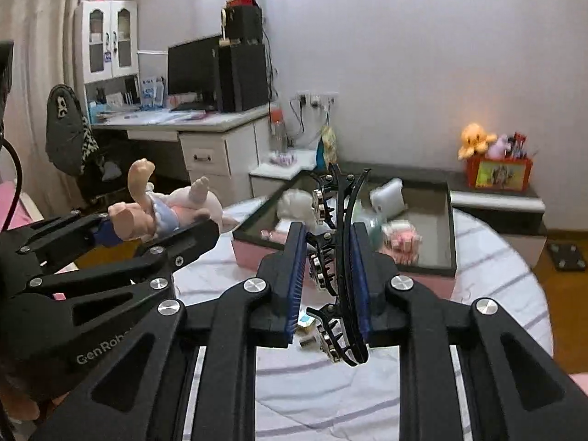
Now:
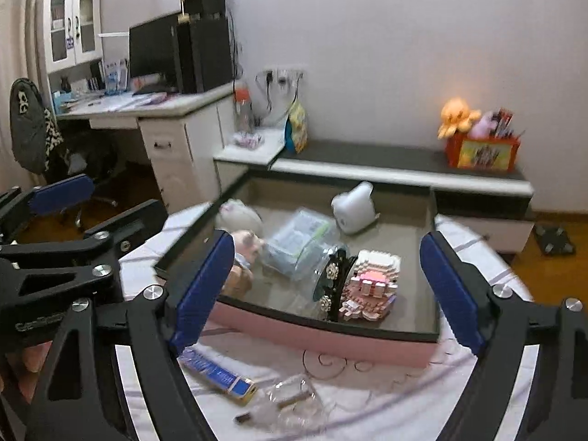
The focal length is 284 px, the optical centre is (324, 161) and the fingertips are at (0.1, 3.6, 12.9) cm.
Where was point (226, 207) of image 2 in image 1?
[288, 194]
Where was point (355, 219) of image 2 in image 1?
[390, 205]
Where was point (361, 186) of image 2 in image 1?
[393, 182]
